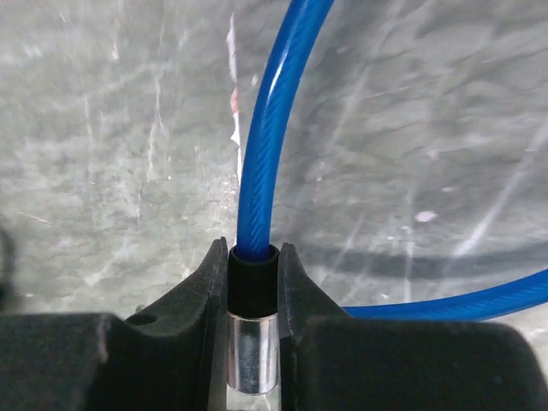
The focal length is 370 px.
**Question:** Checking: how far is the spot at pixel (434,167) from my camera right now?
A: 160 mm
B: 399 mm
C: 252 mm
D: 630 mm
**Answer:** A

**Question:** Checking: how far is the spot at pixel (146,122) from my camera right now?
A: 93 mm
B: 162 mm
**Answer:** B

**Question:** Checking: how far is the spot at pixel (203,285) from my camera right now?
A: 96 mm
B: 49 mm
**Answer:** A

**Question:** Checking: how far is the spot at pixel (290,237) from my camera right now?
A: 84 mm
B: 178 mm
**Answer:** B

**Question:** Checking: how far is the spot at pixel (524,26) from my camera right now?
A: 30 mm
B: 136 mm
C: 64 mm
**Answer:** B

**Question:** Checking: how far is the spot at pixel (377,40) from my camera right now?
A: 259 mm
B: 471 mm
C: 142 mm
**Answer:** C

**Question:** Quick check: how far is the spot at pixel (524,26) from the spot at pixel (290,237)?
A: 125 mm
B: 270 mm
**Answer:** A

